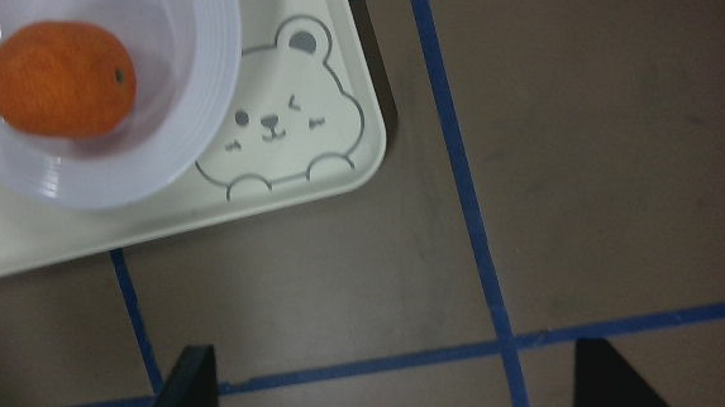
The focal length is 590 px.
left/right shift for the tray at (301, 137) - 41mm left
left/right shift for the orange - 164mm left
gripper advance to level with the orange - 161mm
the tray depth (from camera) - 367mm
